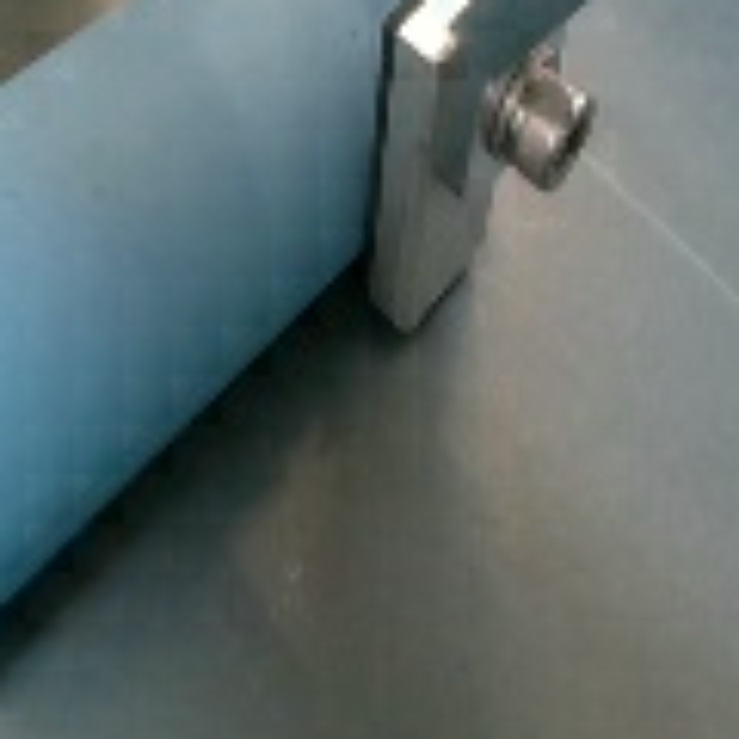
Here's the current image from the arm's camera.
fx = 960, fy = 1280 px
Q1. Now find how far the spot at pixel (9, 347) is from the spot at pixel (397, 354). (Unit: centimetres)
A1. about 6 centimetres

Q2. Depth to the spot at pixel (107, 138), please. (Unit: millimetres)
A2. about 119 millimetres

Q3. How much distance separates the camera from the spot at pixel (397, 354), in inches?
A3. about 5 inches

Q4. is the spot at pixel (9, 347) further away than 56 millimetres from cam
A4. yes

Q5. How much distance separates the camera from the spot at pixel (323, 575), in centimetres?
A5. about 12 centimetres

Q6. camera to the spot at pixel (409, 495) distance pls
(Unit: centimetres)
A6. about 13 centimetres

